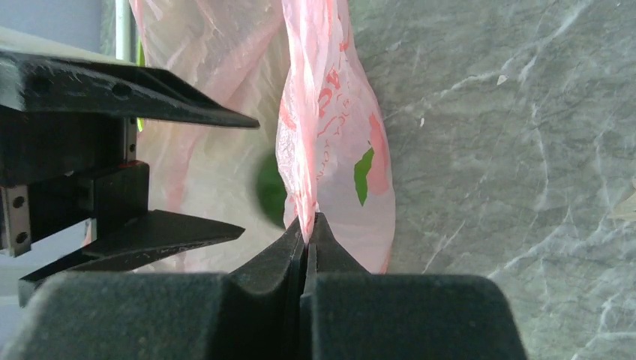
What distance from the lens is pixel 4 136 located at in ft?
0.463

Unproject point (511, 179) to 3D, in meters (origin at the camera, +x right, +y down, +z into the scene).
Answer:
(0.154, 0.001, 0.267)

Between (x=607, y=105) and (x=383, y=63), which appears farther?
(x=383, y=63)

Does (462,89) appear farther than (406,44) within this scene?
No

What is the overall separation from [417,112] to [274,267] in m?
0.268

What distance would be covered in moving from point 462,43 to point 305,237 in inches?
10.32

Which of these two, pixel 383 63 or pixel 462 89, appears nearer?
pixel 462 89

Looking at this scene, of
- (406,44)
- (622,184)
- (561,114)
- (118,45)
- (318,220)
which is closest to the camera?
(318,220)

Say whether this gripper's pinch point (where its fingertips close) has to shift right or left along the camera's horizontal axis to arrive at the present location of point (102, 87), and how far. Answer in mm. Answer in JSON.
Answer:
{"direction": "left", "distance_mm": 103}

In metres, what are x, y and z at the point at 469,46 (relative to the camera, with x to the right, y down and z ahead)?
(0.128, -0.117, 0.285)

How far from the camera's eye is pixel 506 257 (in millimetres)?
269

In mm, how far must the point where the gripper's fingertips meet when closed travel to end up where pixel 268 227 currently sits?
191

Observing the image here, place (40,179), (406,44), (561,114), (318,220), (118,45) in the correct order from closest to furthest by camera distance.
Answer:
(318,220), (40,179), (561,114), (406,44), (118,45)

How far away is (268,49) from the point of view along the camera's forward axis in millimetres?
328

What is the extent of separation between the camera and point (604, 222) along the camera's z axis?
0.232 metres

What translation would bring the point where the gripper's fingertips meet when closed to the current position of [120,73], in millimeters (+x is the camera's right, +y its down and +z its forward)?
(-100, -73, 18)

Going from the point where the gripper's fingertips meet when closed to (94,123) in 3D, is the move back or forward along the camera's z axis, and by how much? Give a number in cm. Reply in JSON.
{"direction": "forward", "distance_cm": 4.1}

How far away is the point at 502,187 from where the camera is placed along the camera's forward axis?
0.887ft

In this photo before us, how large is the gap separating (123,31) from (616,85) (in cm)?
79.9

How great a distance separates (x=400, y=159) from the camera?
0.326m

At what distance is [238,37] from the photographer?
29.9cm

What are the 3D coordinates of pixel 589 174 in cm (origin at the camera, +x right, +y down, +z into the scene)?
(19.5, -0.3, 23.6)

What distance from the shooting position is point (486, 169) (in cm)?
27.8

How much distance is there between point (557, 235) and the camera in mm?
248

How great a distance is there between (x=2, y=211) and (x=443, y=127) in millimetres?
309

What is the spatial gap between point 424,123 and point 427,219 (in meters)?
0.091

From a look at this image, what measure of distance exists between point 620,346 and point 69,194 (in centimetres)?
37.7
